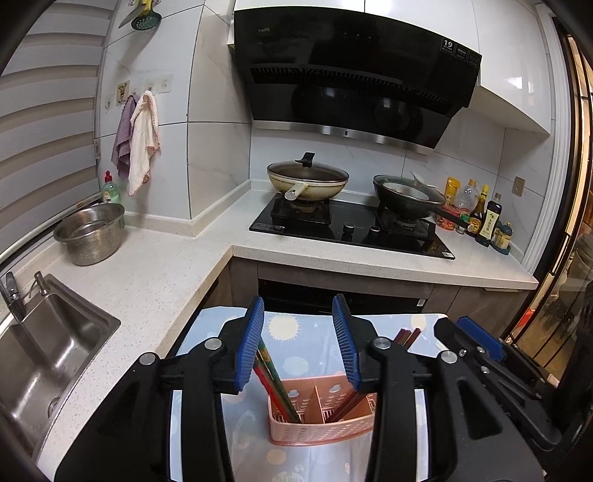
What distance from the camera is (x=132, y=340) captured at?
0.309 meters

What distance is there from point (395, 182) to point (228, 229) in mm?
659

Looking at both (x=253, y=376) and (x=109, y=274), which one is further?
(x=109, y=274)

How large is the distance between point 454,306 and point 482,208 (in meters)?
0.559

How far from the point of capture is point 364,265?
63.2cm

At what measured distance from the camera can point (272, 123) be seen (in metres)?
0.966

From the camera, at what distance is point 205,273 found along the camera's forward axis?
525 mm

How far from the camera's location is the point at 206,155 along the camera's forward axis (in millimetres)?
670

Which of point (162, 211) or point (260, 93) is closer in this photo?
point (162, 211)

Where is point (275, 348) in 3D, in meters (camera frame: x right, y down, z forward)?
(-0.045, 0.216, 0.421)

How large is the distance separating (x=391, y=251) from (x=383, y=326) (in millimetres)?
299

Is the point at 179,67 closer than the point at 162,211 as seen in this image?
Yes

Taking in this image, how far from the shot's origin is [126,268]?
0.484 meters

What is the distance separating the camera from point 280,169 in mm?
815

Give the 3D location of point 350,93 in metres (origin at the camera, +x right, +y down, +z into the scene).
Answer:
(0.217, -0.594, 0.770)

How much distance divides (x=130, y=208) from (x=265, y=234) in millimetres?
521

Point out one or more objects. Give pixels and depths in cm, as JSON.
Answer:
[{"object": "pink basket", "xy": [322, 426], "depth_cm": 19.0}]

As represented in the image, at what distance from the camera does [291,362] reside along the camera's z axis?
39.5 cm
